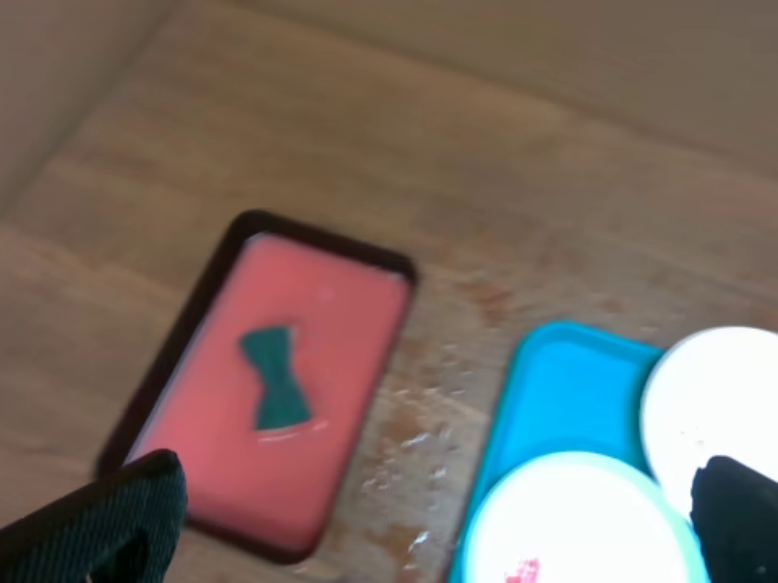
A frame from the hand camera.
Would the gripper have to move left or right to meet the turquoise tray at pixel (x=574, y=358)?
[A] left
[B] right
Answer: B
How far ahead of the fingertips, along the approach axis, is the turquoise tray?
[A] 0.673 m
[B] 0.341 m
Answer: B
Quick sanity check: is the sponge closer than 0.66 m to the end effector tips?
[A] No
[B] Yes
Answer: B
